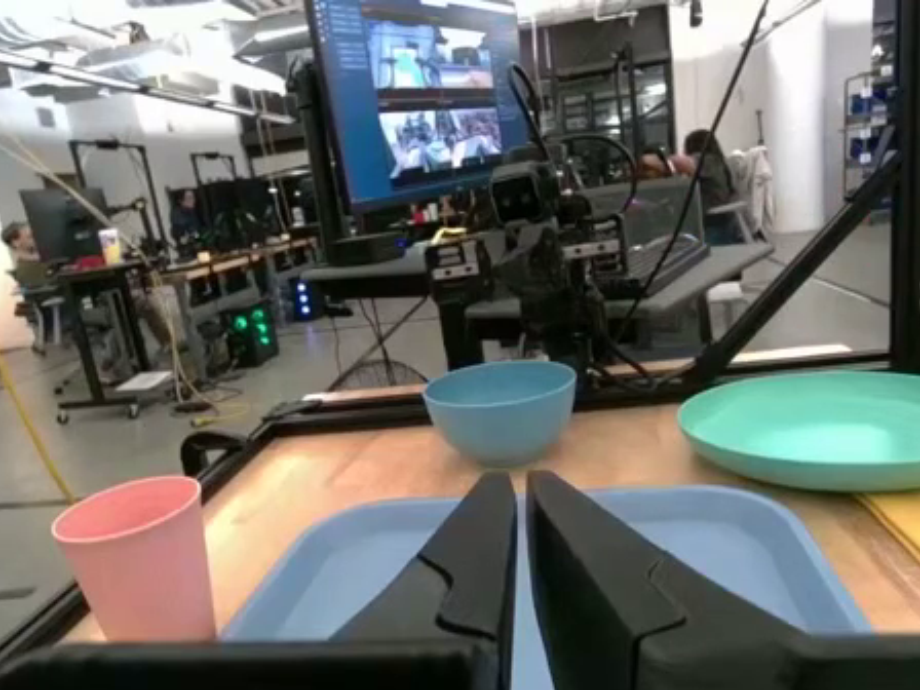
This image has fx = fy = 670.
The gripper-frame vertical offset from the gripper line to the tray at x=738, y=537 comes out to 8 inches down.
For alignment with the tray at x=738, y=537, the direction of travel is right.
The approach-axis offset between the TCP and the tray at x=738, y=537 is 12 inches.
